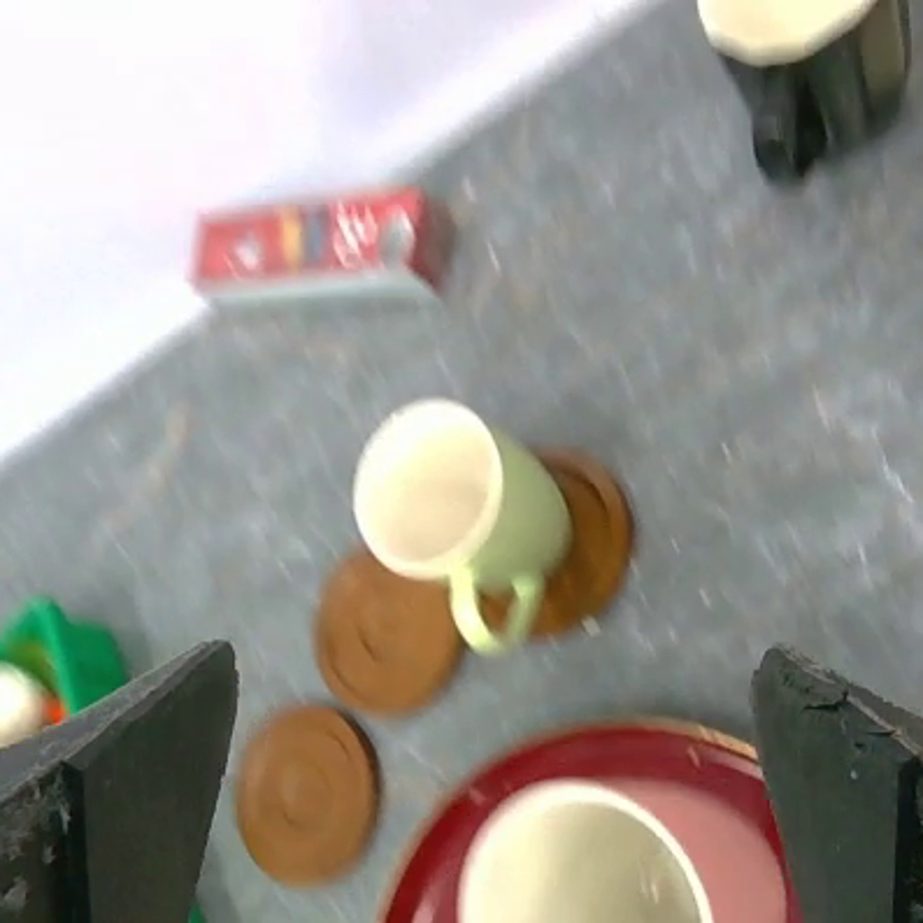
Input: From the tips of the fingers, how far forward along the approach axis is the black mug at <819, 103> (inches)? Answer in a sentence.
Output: Ignoring sideways offset, the black mug at <819, 103> is ahead of the fingertips along the tool axis by 13.5 in.
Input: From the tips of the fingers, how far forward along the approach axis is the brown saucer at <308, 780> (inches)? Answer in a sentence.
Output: Ignoring sideways offset, the brown saucer at <308, 780> is ahead of the fingertips along the tool axis by 6.8 in.
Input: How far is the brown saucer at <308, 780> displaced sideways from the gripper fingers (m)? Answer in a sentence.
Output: The lateral shift required before the jaws line up with the brown saucer at <308, 780> is 0.116 m to the left.
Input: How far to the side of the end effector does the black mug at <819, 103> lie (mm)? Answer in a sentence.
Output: Taken left-right from the claw, the black mug at <819, 103> is located 151 mm to the right.
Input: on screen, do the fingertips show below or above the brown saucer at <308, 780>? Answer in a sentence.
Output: The fingertips appear above the brown saucer at <308, 780> in the camera image.
